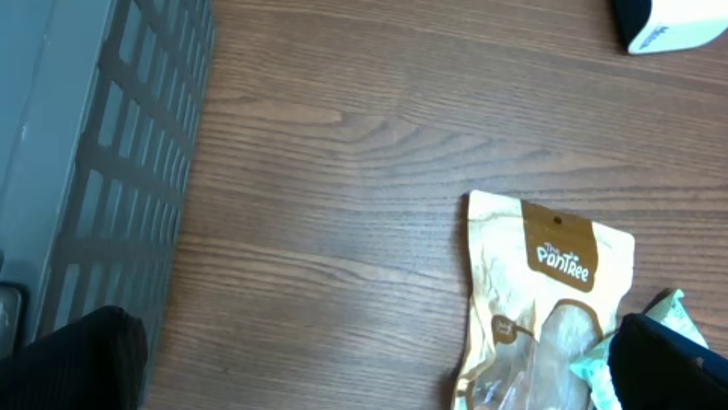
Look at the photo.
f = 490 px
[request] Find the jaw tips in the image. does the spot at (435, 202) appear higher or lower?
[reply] higher
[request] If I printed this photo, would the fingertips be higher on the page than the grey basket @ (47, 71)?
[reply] no
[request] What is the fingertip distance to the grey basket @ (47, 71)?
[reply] 0.135 m
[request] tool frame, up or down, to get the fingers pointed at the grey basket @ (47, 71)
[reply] up
